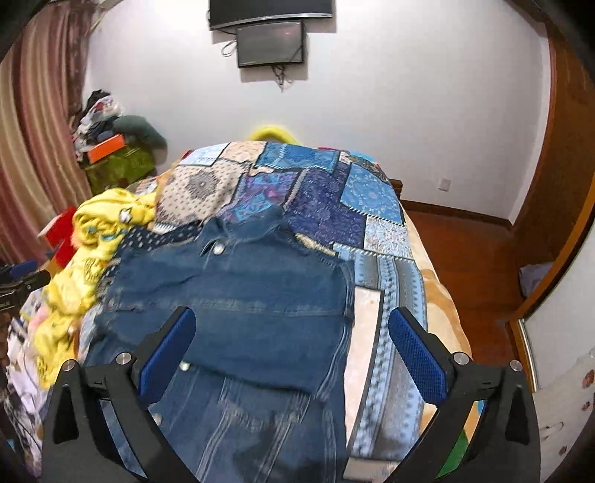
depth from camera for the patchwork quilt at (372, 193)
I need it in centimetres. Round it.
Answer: 66 centimeters
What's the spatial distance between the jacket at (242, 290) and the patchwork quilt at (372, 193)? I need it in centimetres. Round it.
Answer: 51 centimeters
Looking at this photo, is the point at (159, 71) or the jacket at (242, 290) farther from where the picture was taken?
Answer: The point at (159, 71)
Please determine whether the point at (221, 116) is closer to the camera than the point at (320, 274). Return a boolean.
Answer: False
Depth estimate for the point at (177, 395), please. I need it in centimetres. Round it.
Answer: 23 centimeters
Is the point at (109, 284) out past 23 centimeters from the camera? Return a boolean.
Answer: True
